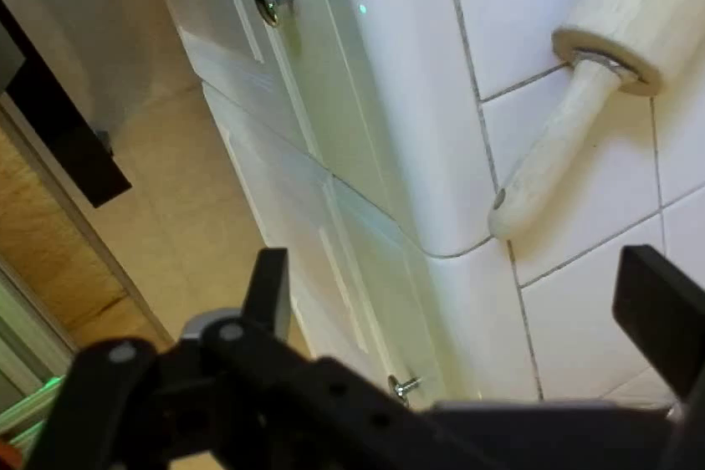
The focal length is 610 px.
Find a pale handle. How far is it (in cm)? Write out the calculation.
Position in the image: (527, 188)
Endpoints: (497, 237), (604, 66)
Apparent size = √((604 - 497)² + (237 - 66)²) = 202 px
True size ≈ 8.9 cm
Depth = focal length × true size / apparent size = 610 × 8.9 / 202 = 26.9 cm
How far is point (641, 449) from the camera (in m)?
0.087
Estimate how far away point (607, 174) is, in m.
0.338
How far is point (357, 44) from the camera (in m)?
0.291
